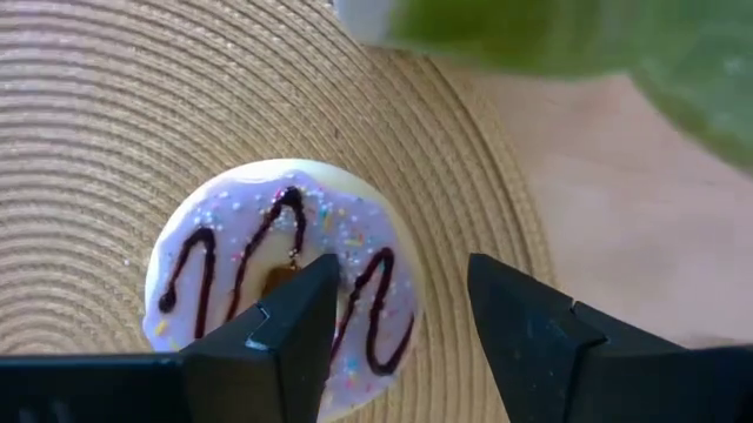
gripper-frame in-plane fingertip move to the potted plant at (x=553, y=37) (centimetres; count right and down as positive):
[5.1, -6.6]
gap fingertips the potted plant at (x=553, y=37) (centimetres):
9.6
